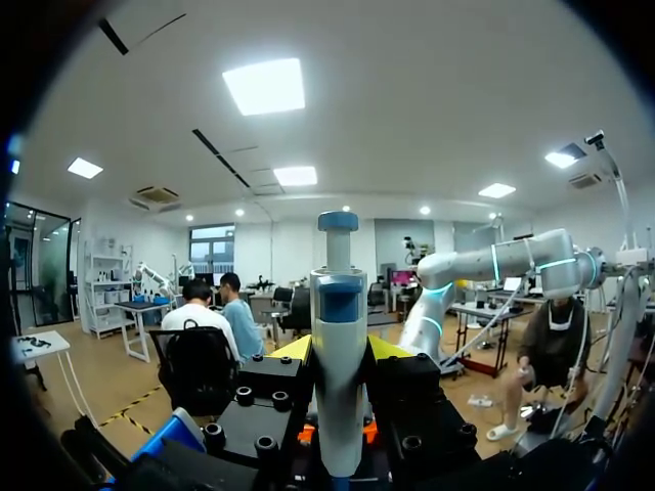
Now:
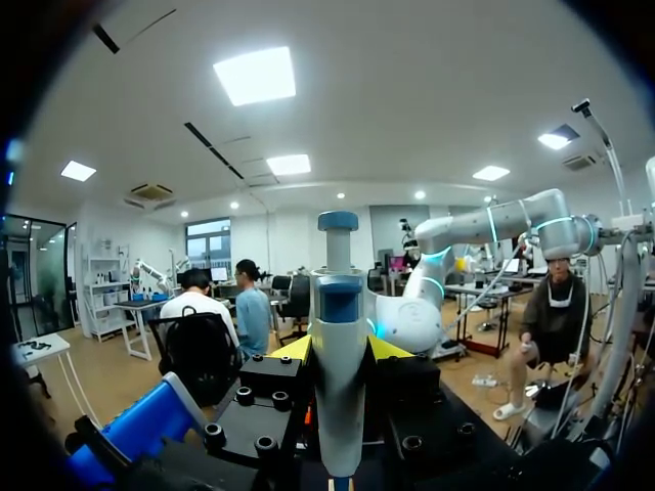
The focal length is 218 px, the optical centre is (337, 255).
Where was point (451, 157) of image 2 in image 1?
[458, 173]
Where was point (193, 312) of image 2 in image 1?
[195, 325]
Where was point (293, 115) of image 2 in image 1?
[301, 127]
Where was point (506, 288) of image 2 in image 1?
[506, 309]
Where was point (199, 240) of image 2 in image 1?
[202, 244]
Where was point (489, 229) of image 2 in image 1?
[492, 268]
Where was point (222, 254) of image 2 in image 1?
[225, 257]
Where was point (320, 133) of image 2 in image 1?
[328, 146]
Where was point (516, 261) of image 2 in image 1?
[518, 280]
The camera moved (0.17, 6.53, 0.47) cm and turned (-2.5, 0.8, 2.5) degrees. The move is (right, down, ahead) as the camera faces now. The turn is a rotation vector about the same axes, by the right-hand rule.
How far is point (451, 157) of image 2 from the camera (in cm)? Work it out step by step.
Same point in image 1: (458, 173)
Lens distortion: too large to triangulate
Estimated depth ≈ 285.9 cm
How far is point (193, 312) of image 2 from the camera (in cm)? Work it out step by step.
Same point in image 1: (195, 325)
Lens distortion: too large to triangulate
Estimated depth ≈ 91.1 cm
